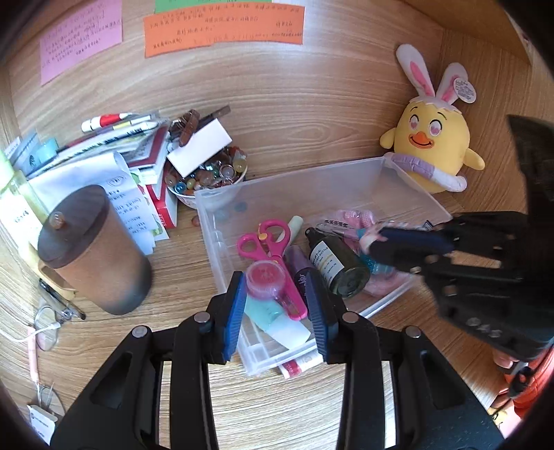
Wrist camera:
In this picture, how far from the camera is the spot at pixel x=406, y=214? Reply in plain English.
Its depth is about 25.7 centimeters.
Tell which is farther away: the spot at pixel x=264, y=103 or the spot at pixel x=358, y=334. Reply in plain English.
The spot at pixel x=264, y=103 is the more distant one.
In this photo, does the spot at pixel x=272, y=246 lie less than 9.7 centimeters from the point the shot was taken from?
No.
